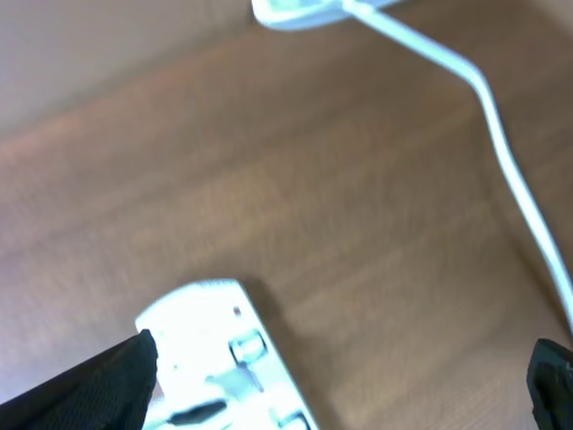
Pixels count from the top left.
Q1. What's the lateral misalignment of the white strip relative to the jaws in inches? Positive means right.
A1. +1.4

